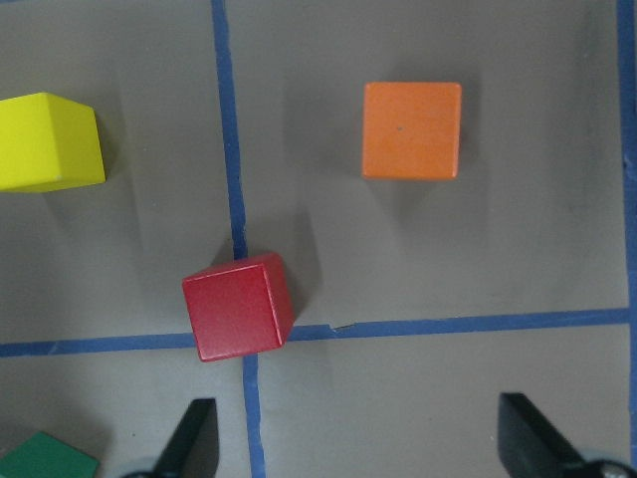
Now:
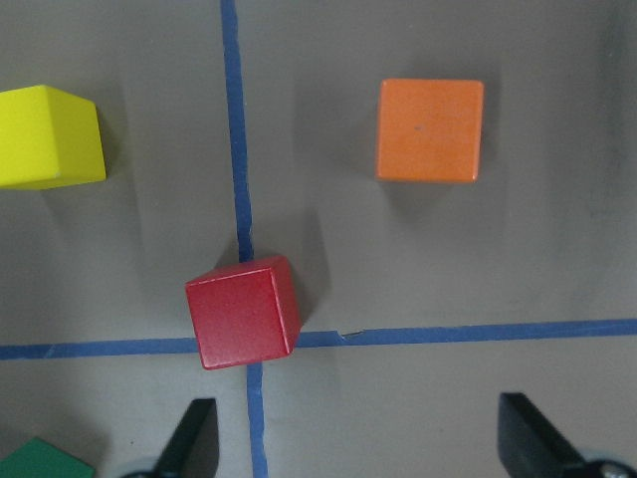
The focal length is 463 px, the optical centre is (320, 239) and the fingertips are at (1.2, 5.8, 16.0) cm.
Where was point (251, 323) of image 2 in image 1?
[245, 317]
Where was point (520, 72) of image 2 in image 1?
[498, 73]
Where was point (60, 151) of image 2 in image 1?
[61, 155]
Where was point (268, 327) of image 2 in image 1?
[261, 320]
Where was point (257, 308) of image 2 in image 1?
[250, 302]
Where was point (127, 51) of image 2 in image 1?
[124, 58]
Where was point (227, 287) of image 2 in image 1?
[222, 283]
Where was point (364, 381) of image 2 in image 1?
[356, 373]
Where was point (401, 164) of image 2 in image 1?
[385, 163]
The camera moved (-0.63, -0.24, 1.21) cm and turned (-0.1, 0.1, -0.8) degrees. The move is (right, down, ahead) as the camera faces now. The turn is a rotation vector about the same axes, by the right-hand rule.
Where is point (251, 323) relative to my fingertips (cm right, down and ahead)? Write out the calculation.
In image 1: (245, 317)
Lens distortion: small
With the camera's turn undone = (245, 317) rotated by (0.1, -0.1, 0.8) degrees = (243, 315)
Shift in x = 243 − 251 = -8 px, too small to triangulate
Depth by eye ≈ 24.4 cm
Right of the camera = (x − centre x) × depth / focal length = (251 − 320) × 24.4 / 463 = -3.6 cm
Down from the camera = (y − centre y) × depth / focal length = (323 − 239) × 24.4 / 463 = 4.4 cm
Offset = (right, down, depth) − fingertips = (-3.6, 4.4, 24.4) − (1.2, 5.8, 16.0) = (-4.8, -1.4, 8.4) cm
Would the fingertips close on that exact spot? no
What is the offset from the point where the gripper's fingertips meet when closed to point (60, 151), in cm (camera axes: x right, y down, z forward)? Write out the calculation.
In image 1: (61, 155)
Lens distortion: small
With the camera's turn undone = (61, 155) rotated by (0.1, -0.1, 0.8) degrees = (61, 150)
Shift in x = 61 − 60 = 1 px, too small to triangulate
Depth by eye ≈ 24.7 cm
Right of the camera = (x − centre x) × depth / focal length = (60 − 320) × 24.7 / 463 = -13.9 cm
Down from the camera = (y − centre y) × depth / focal length = (151 − 239) × 24.7 / 463 = -4.7 cm
Offset = (right, down, depth) − fingertips = (-13.9, -4.7, 24.7) − (1.2, 5.8, 16.0) = (-15.1, -10.5, 8.7) cm
Would the fingertips close on that exact spot? no
